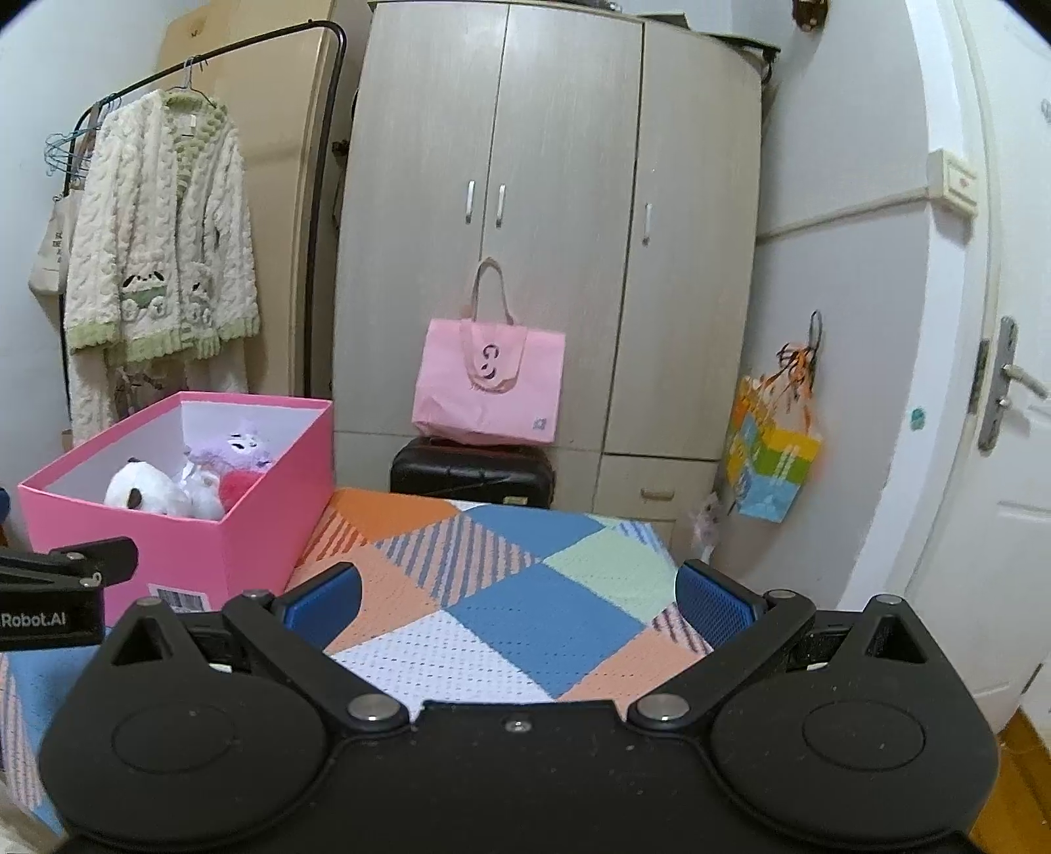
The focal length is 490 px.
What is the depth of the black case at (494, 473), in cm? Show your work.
Physical size ≈ 35.5 cm
Edge pixels: (392, 463), (554, 479)
Size in pixels = sqrt((554 - 392)^2 + (479 - 463)^2) = 163 px
Depth = focal length * physical size / size in pixels = 490 * 35.5 / 163 = 106.7 cm
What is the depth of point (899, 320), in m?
0.58
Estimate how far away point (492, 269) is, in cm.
110.2
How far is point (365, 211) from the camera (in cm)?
104.2
